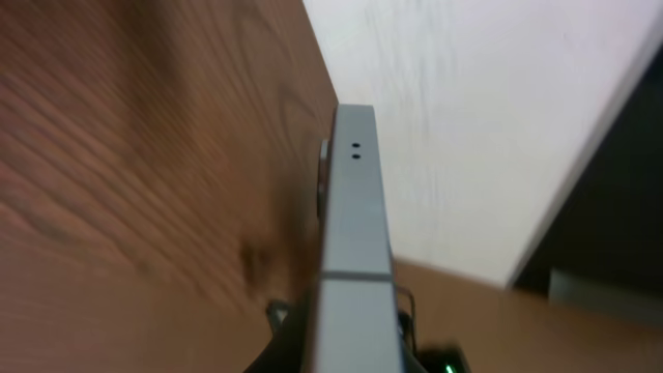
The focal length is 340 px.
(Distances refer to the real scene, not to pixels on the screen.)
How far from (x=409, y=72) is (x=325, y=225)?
415mm

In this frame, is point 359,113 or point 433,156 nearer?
point 359,113

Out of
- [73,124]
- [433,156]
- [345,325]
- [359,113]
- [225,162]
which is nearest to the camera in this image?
[345,325]

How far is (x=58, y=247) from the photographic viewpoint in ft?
0.743

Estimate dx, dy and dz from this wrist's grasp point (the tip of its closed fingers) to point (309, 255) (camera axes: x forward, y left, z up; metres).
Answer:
(0.491, 0.043, -0.085)

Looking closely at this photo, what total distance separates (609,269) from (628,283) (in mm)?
72

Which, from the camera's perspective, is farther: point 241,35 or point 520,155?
point 520,155

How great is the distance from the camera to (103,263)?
257mm

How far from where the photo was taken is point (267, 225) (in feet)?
1.472

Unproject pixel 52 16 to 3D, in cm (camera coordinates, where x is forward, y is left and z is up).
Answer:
(19.8, 16.7, 10.1)

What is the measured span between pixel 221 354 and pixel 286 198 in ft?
0.707

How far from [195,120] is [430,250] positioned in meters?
0.855

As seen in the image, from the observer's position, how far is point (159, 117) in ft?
0.898

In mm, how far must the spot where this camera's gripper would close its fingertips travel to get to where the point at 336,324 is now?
35

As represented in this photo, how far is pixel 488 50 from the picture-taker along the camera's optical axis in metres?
0.382

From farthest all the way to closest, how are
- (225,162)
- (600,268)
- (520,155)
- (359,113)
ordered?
(600,268) > (520,155) > (225,162) > (359,113)

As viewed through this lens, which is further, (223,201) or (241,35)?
(223,201)

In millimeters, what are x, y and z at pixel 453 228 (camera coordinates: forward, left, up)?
(824, -291, -101)

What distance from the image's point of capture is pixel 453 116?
49.5 centimetres

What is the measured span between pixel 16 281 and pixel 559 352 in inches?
44.88

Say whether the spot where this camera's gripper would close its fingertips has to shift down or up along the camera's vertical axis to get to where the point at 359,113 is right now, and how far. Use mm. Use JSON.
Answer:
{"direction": "up", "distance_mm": 61}

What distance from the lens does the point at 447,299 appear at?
106.0 centimetres

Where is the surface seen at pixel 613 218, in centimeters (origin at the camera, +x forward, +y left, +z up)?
(57.1, -47.9, -5.3)

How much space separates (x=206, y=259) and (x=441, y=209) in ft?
1.807

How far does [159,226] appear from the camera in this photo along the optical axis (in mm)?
296

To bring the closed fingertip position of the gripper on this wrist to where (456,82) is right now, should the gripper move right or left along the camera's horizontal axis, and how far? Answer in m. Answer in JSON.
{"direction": "right", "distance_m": 0.160}

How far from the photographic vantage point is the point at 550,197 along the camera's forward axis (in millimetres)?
581
